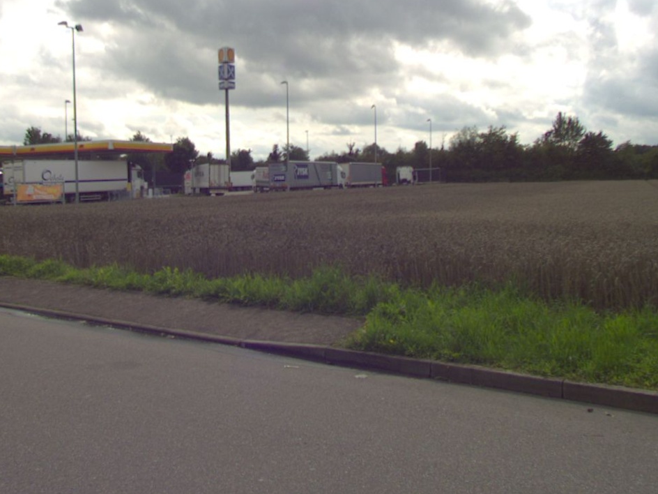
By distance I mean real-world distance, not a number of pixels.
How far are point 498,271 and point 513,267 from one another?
0.15m

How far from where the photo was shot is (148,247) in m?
10.3

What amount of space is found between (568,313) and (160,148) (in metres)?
65.5

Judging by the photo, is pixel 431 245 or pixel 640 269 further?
pixel 431 245

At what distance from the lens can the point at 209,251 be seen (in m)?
9.40

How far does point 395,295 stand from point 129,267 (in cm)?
444

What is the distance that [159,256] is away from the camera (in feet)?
32.2

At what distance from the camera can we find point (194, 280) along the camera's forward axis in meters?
9.06

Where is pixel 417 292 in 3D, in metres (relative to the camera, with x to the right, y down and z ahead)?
(0.86, 0.44, 7.29)

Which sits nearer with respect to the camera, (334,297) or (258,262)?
(334,297)

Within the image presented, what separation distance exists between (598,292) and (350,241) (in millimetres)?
3410

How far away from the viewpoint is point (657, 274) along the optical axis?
7079mm

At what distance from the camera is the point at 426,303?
728 centimetres

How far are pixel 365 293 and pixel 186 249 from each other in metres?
3.03

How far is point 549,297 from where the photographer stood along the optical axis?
7.14 metres

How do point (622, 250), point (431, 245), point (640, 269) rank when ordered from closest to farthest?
point (640, 269), point (622, 250), point (431, 245)

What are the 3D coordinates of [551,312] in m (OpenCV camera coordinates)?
(1.94, 0.55, 6.62)

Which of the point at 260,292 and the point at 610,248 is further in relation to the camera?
the point at 260,292

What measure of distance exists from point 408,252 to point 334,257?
0.96m

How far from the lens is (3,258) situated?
472 inches

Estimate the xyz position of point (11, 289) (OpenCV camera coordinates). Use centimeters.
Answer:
(-473, 64, 990)

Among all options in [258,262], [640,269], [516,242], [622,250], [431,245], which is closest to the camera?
[640,269]

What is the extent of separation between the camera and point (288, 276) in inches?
343
